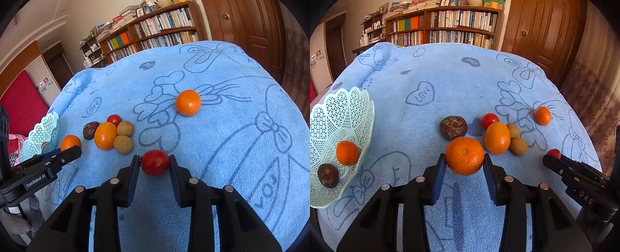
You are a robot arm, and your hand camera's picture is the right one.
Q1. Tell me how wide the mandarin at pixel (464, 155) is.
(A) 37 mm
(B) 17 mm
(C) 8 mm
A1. (A)

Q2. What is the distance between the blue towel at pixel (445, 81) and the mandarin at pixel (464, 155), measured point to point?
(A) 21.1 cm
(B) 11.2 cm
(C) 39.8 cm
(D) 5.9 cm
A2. (A)

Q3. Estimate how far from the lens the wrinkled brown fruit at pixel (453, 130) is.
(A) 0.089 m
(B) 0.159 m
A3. (B)

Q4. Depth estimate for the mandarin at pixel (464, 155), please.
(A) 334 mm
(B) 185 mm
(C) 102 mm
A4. (C)

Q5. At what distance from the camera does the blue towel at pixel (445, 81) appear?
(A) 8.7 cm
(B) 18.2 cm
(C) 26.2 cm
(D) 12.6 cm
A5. (C)

